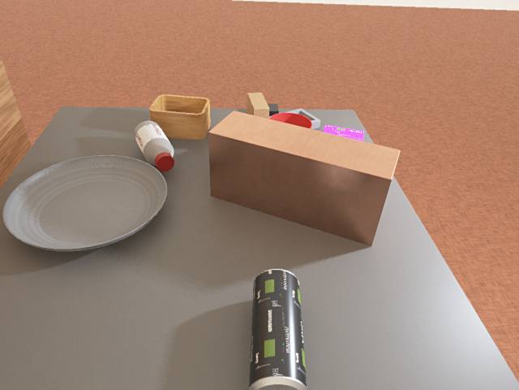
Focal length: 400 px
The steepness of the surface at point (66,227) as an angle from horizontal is 0 deg.
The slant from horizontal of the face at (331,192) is 90 deg.
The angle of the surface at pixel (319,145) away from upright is 90 deg.
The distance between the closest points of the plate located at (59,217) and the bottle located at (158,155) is 0.009 metres.
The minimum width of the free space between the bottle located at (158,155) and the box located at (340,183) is 0.083 metres.
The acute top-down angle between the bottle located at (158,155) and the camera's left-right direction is 63 deg.
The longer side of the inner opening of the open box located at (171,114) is 0.096 metres.
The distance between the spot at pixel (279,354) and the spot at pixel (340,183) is 0.244 metres.
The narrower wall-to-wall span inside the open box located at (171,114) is 0.070 metres.
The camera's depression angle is 37 deg.
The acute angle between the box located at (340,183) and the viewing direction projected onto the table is 69 deg.
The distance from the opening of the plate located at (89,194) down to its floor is 0.026 metres.
